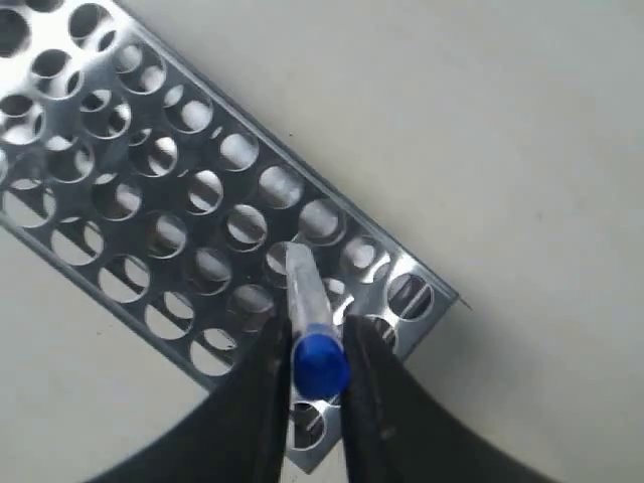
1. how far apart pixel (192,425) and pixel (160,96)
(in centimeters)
About 17.7 centimeters
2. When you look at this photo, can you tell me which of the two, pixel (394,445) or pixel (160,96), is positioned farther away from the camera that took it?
Pixel (160,96)
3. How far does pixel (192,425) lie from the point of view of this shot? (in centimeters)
About 7.2 centimeters
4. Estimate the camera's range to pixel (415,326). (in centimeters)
About 22.8 centimeters
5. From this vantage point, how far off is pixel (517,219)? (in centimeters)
About 31.6 centimeters
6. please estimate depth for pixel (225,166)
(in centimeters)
About 22.4 centimeters
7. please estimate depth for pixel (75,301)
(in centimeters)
About 30.7 centimeters
